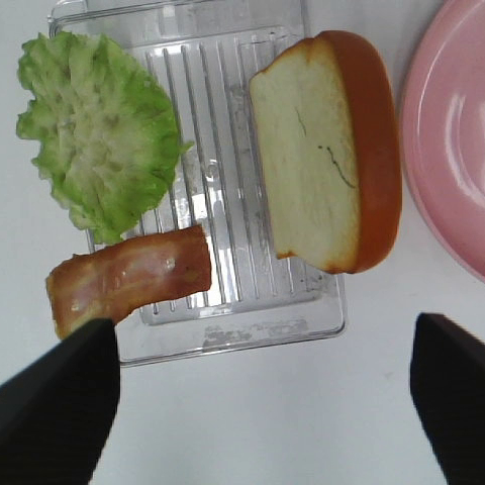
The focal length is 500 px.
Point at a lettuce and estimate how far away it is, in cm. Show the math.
Location: (99, 141)
Opposite edges: (29, 41), (156, 206)
Span in pixels = sqrt((156 - 29)**2 + (206 - 41)**2) = 208 px
Real span ~ 11.4 cm
Depth = focal length * real span / span in pixels = 500 * 11.4 / 208 = 27.4 cm
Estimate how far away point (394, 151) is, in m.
0.18
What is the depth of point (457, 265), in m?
0.32
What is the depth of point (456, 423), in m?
0.10
